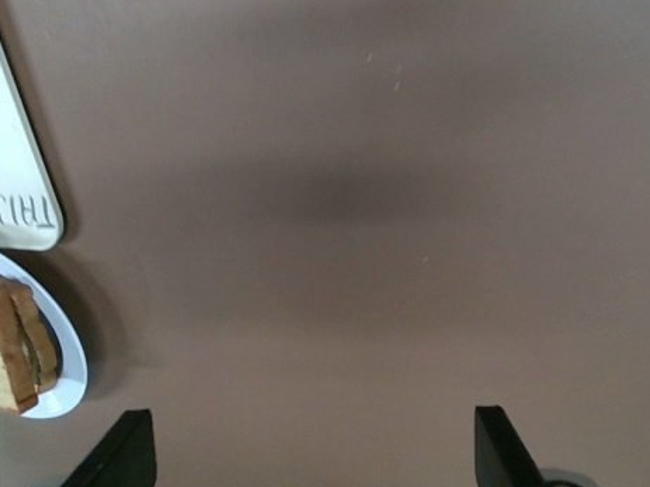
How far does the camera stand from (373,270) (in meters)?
0.410

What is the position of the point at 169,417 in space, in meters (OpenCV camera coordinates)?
(-0.160, 0.179, 0.577)

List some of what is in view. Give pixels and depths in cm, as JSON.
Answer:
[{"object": "plate", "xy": [71, 377], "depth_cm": 54.1}]

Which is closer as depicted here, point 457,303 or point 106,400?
point 457,303

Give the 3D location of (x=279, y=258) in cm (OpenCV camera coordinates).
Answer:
(-3.5, 1.1, 43.2)

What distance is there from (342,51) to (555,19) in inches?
4.94

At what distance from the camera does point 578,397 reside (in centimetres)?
40.8

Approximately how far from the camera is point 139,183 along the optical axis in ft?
1.441

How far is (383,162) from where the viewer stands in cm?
36.4

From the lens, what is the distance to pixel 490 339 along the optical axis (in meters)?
0.407

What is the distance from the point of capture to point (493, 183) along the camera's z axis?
0.347 metres

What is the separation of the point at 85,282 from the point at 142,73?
22.2 centimetres

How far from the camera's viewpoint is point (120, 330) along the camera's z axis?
535 mm

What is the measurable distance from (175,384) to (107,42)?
324mm

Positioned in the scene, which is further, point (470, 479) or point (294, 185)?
point (470, 479)

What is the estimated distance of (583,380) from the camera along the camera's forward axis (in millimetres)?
399

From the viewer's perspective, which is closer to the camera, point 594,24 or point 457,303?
point 594,24

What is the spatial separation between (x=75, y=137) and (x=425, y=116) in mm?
279
